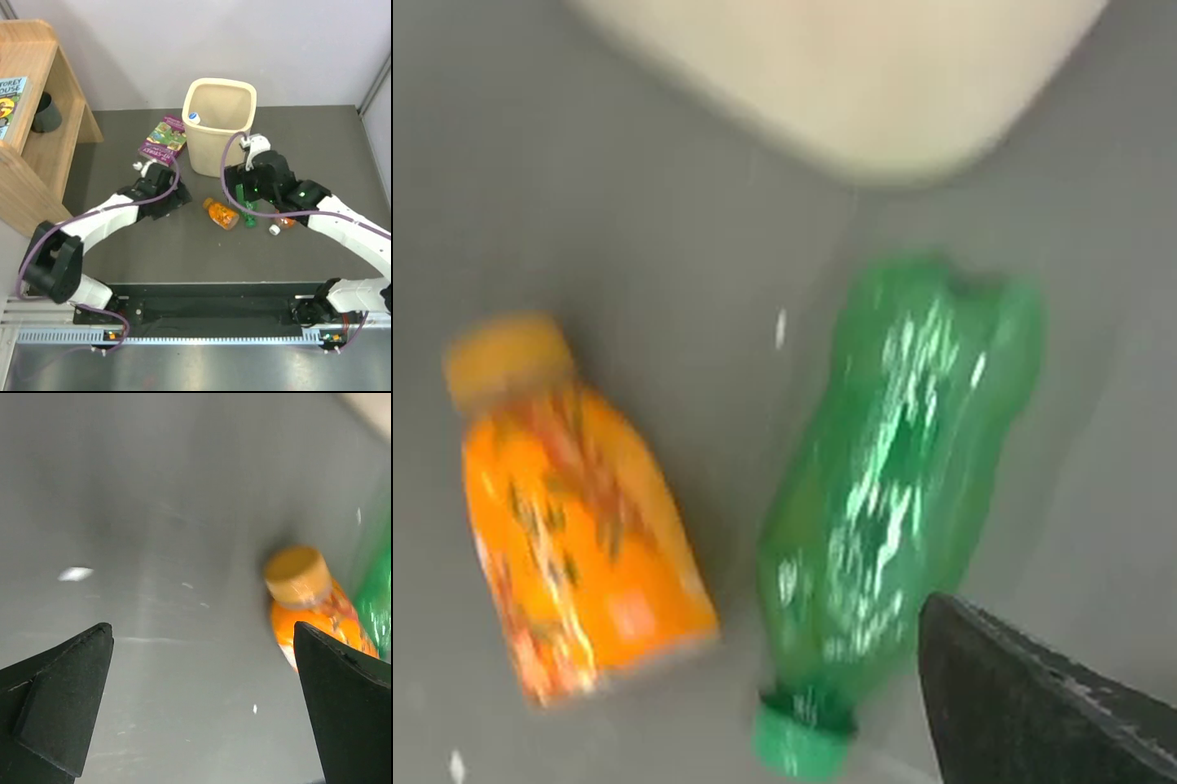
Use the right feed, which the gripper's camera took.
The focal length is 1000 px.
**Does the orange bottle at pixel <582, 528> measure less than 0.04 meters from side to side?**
no

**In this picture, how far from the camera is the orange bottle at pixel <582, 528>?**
around 27.9 centimeters

